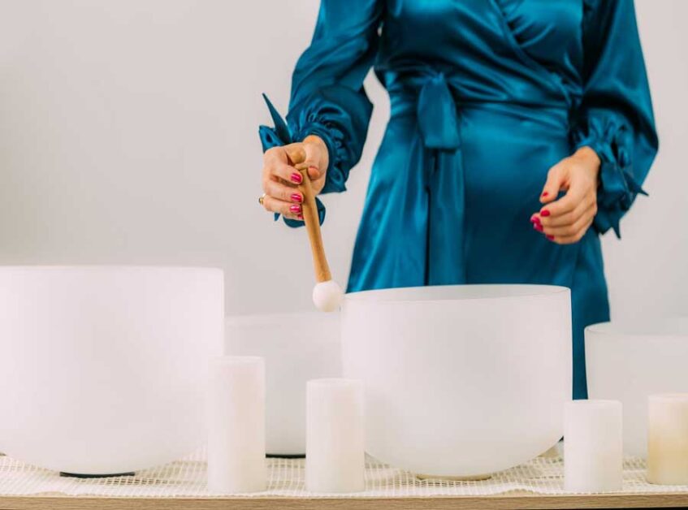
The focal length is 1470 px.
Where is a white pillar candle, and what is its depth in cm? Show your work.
Position in the image: (235, 425)
Opposite edges: (235, 492), (237, 357)
Span in pixels = √((237 - 235)² + (492 - 357)²) = 135 px
True span ≈ 17.3 cm
Depth = focal length · true span / span in pixels = 1470 · 17.3 / 135 = 188.4 cm
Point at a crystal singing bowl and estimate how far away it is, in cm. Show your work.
Position in the image: (460, 373)
Opposite edges: (344, 371), (571, 376)
Span in pixels = √((571 - 344)² + (376 - 371)²) = 227 px
True span ≈ 29.1 cm
Depth = focal length · true span / span in pixels = 1470 · 29.1 / 227 = 188.4 cm
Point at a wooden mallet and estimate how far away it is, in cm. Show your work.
Position in the image: (317, 248)
Opposite edges: (297, 151), (330, 310)
Span in pixels = √((330 - 297)² + (310 - 151)²) = 162 px
True span ≈ 22.2 cm
Depth = focal length · true span / span in pixels = 1470 · 22.2 / 162 = 201.4 cm
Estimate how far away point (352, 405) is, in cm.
187.0
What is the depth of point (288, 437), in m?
2.109
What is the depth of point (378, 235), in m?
3.002
